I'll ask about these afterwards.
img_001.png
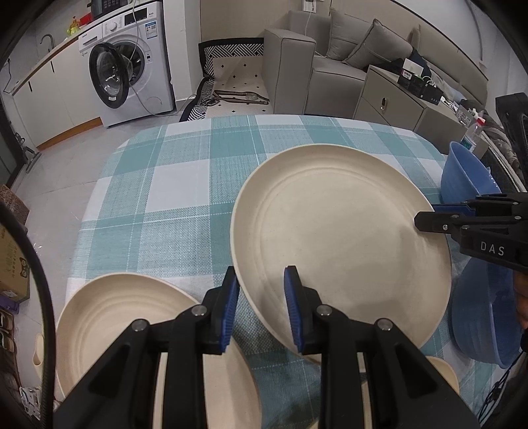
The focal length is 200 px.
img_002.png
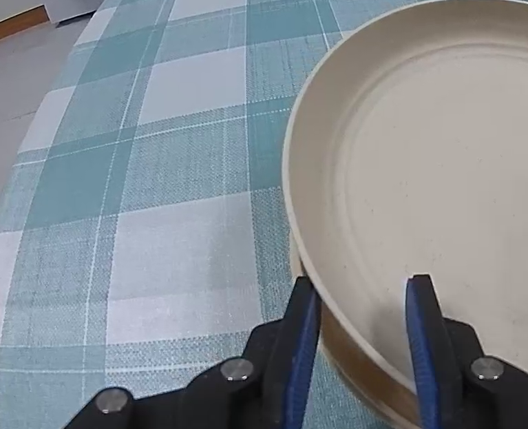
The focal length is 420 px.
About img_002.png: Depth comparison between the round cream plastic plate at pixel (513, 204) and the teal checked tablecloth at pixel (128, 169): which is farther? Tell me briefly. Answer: It's the teal checked tablecloth.
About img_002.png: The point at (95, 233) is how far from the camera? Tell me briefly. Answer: Maybe 8.8 in.
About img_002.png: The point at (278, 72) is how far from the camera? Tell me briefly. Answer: About 10.9 in.
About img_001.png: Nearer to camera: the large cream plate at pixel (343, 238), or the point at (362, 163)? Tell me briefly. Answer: The large cream plate at pixel (343, 238) is closest.
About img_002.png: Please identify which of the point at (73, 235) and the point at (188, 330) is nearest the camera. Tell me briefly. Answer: The point at (188, 330) is nearer the lens.
